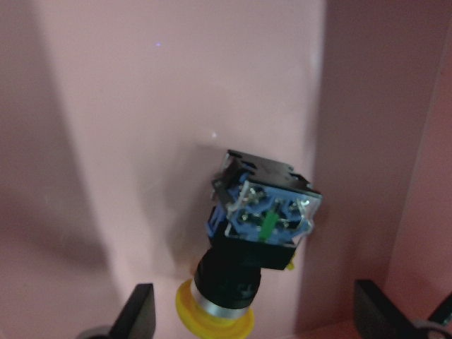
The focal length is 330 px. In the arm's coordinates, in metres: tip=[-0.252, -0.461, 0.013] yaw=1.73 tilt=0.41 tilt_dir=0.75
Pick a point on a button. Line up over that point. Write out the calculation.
Button: pixel (262, 226)
Spot straight below the gripper: (243, 268)
Gap right in the picture ≈ -0.001 m
Gap up in the picture ≈ 0.049 m
Picture right, in the arm's axes = (cos(yaw), sin(yaw)) = (cos(1.73), sin(1.73)) = (-0.159, 0.987)
Picture up, in the arm's axes = (-sin(yaw), cos(yaw)) = (-0.987, -0.159)
Move = gap right * picture right + gap up * picture up = -0.001 * (-0.159, 0.987) + 0.049 * (-0.987, -0.159) = (-0.048, -0.009) m
Target = tip + move = (-0.252, -0.461) + (-0.048, -0.009) = (-0.300, -0.470) m
Length of the move = sqrt((-0.048)^2 + (-0.009)^2) = 0.049 m
Lined up before the move (within 0.02 m)? 0.049 >= 0.02, so no
